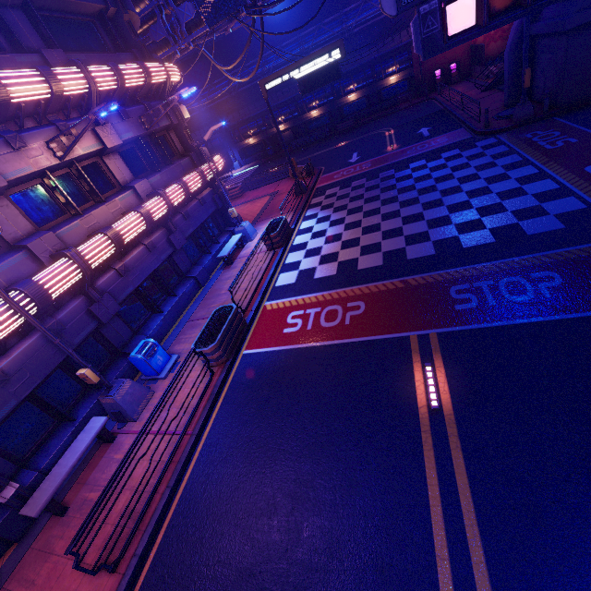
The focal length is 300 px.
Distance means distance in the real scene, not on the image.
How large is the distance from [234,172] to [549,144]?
3838 centimetres

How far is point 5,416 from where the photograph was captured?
24.9ft

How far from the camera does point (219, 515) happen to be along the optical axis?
20.3 ft

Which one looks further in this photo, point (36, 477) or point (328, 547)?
point (36, 477)

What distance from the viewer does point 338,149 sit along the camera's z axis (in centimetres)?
3008

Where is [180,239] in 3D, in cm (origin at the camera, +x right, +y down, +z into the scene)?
(-554, -269, 1423)

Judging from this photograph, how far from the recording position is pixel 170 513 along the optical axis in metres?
6.61

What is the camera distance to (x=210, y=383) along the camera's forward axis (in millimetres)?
9211

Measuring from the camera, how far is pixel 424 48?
514 cm

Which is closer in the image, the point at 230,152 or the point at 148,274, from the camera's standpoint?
the point at 148,274

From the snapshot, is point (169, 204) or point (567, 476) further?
point (169, 204)

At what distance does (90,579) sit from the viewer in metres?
5.96

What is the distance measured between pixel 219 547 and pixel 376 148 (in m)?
27.0

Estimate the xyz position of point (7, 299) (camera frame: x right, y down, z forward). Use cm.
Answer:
(-702, 10, 721)

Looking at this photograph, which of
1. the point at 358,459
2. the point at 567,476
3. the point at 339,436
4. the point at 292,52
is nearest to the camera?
the point at 567,476

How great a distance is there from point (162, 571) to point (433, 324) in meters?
8.13

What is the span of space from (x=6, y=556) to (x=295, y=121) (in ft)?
147

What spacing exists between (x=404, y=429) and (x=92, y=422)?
8.66 metres

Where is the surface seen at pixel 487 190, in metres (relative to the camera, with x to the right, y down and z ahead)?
(8.11, -4.43, 12.50)

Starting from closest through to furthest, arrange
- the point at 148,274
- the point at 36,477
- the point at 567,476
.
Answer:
the point at 567,476, the point at 36,477, the point at 148,274

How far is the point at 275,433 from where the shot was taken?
7.21 meters

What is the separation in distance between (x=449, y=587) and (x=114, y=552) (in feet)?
21.1

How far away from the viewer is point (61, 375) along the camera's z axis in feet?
31.1
